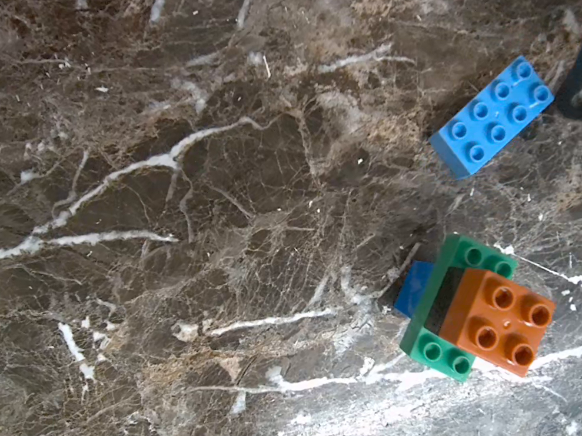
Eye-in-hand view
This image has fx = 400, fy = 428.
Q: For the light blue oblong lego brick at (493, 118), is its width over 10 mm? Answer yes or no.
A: yes
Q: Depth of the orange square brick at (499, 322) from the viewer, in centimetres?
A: approximately 16.0 cm
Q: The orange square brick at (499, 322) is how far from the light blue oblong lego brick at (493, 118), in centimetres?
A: approximately 12.7 cm
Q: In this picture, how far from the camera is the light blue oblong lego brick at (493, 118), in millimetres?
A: approximately 229 mm
